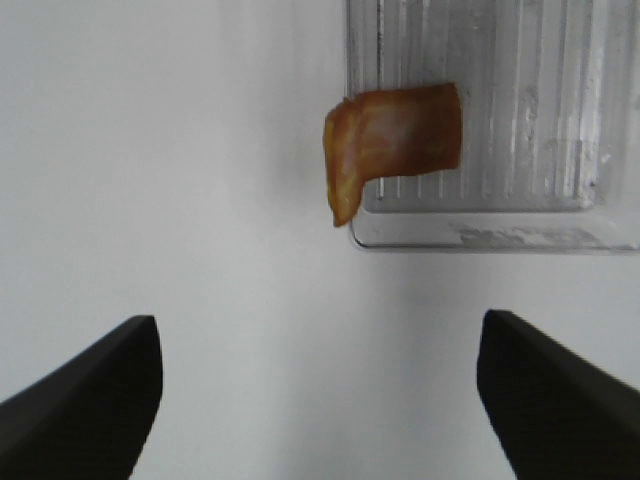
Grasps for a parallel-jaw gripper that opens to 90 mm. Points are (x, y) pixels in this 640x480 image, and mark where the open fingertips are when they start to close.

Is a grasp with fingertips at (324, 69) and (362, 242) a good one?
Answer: Yes

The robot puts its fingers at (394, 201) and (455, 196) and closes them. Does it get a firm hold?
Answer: No

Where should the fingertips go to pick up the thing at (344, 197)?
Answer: [[299, 159], [382, 156]]

